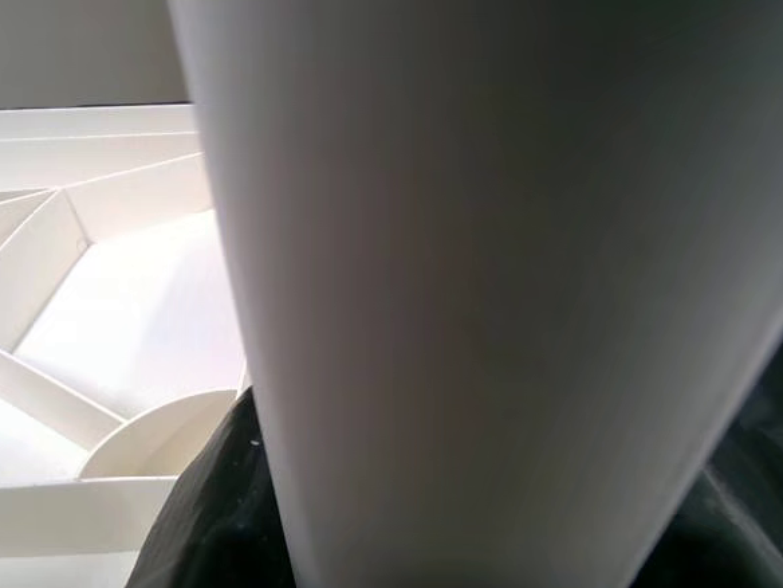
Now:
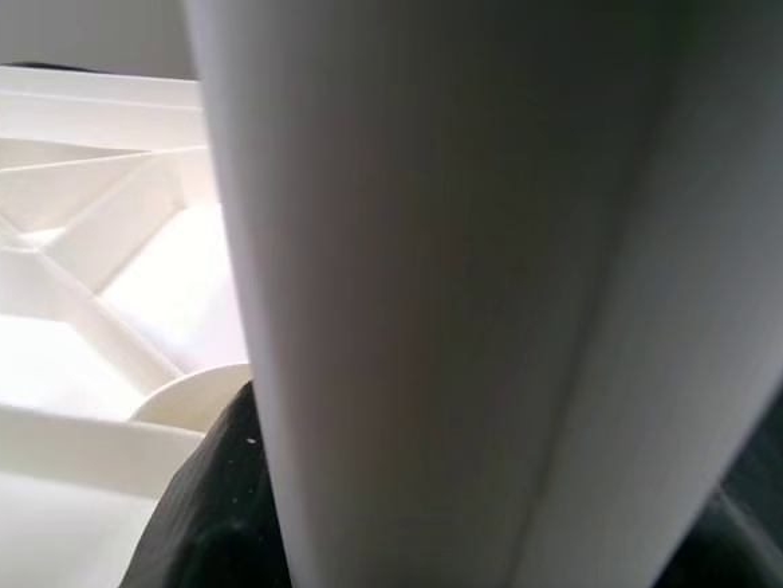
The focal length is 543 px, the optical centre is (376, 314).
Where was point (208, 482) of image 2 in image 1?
on the gripper
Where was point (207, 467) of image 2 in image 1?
on the gripper
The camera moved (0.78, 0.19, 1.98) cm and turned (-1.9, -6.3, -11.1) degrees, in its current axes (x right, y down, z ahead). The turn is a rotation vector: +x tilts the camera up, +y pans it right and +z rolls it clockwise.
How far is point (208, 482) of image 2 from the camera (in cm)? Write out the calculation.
Same point in image 1: it moves with the camera, so can't triangulate
Depth by eye ≈ 6.1 cm
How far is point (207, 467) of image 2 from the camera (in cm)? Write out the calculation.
Same point in image 1: it moves with the camera, so can't triangulate
Depth by eye ≈ 6.3 cm
